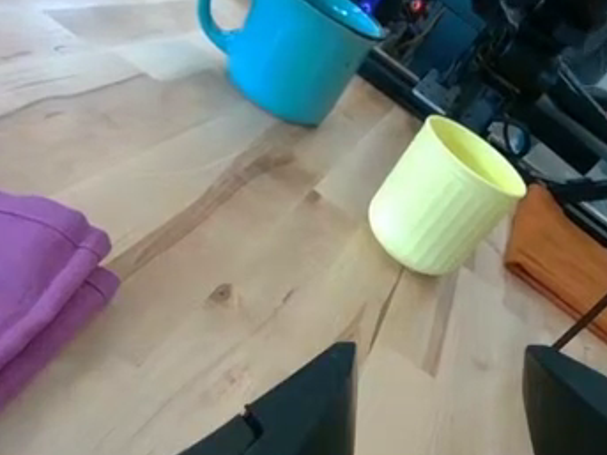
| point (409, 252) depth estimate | 412 millimeters. |
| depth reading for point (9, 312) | 243 millimeters. |
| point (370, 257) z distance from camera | 406 millimeters. |
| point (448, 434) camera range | 310 millimeters. |
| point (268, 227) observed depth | 378 millimeters. |
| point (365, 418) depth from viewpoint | 293 millimeters. |
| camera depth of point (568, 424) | 78 millimeters. |
